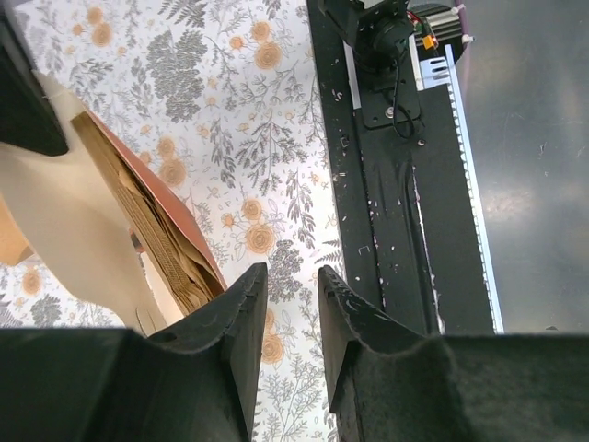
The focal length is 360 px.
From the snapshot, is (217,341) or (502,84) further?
(502,84)

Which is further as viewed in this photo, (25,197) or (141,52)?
(141,52)

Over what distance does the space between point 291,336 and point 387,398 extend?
441 mm

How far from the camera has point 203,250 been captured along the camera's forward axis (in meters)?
0.20

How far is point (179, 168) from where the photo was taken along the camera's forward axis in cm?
53.4

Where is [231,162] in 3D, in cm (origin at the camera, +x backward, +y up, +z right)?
(-51.3, 8.8, -9.2)

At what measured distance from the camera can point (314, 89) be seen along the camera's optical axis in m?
0.49

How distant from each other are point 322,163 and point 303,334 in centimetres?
22.7

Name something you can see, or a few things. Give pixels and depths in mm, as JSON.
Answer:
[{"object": "black mounting rail", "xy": [396, 184], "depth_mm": 449}, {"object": "pack", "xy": [138, 230], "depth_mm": 199}]

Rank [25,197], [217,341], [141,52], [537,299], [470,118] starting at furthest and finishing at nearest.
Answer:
[141,52]
[470,118]
[537,299]
[25,197]
[217,341]

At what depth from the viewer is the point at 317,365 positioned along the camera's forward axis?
18.13 inches

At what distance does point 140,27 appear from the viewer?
57.2 centimetres

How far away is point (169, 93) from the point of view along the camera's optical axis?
548 millimetres

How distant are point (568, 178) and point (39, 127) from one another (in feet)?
1.61

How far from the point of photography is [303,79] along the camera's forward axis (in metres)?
0.49

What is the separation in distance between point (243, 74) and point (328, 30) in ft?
0.44

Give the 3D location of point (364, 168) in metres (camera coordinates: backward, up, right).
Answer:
(-0.462, 0.072, 0.089)

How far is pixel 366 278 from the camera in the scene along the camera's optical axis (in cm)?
45.6
